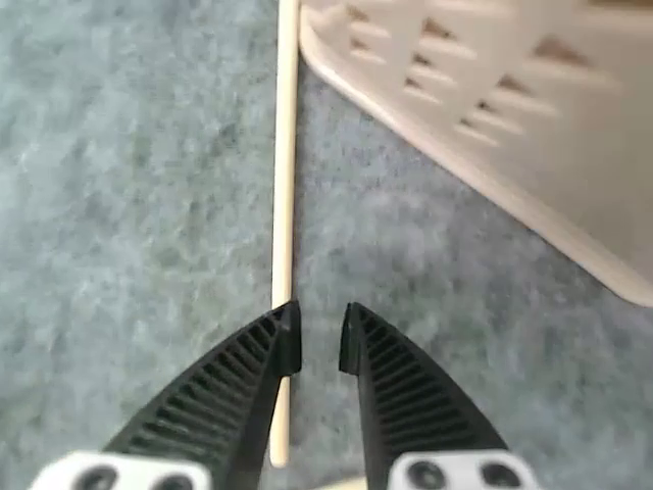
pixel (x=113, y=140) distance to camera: 149mm.
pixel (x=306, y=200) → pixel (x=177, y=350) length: 63mm.
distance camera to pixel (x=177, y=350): 149mm.
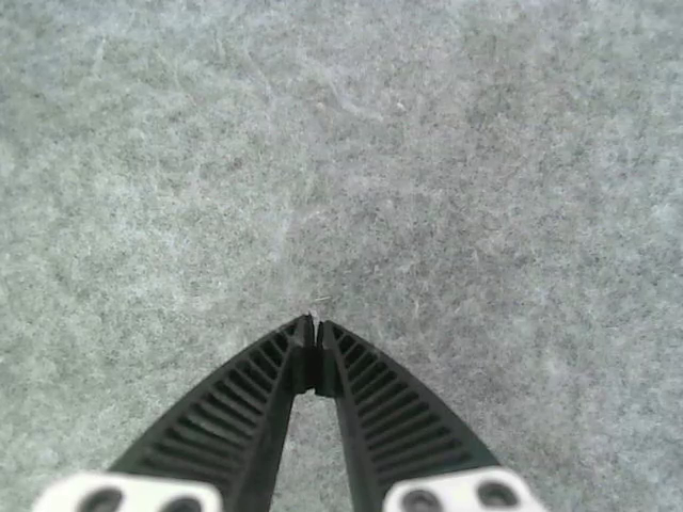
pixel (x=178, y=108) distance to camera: 176mm.
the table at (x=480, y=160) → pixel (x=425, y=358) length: 72mm.
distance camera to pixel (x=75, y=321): 164mm.
